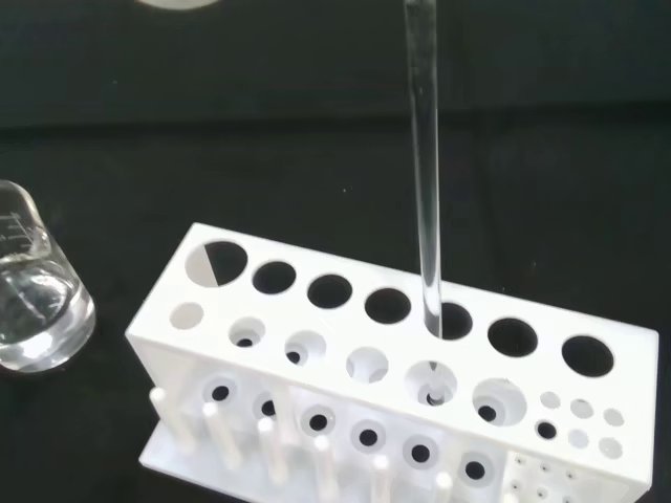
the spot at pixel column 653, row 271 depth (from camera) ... 403 millimeters
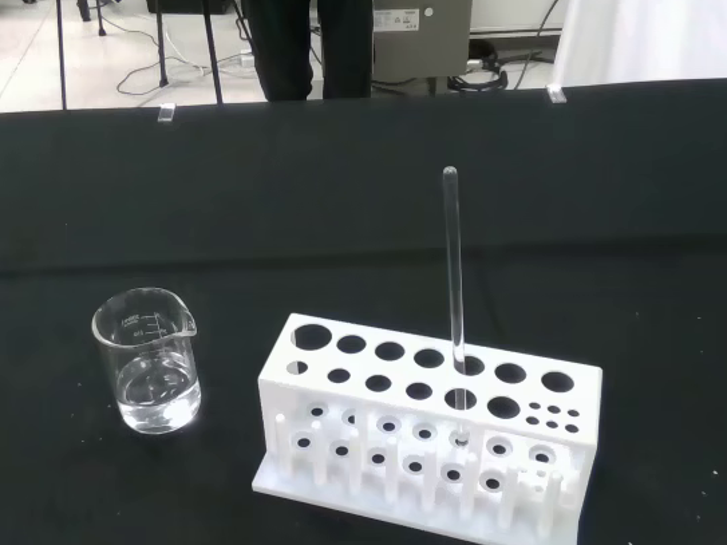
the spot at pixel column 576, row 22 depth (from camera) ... 1911 millimeters
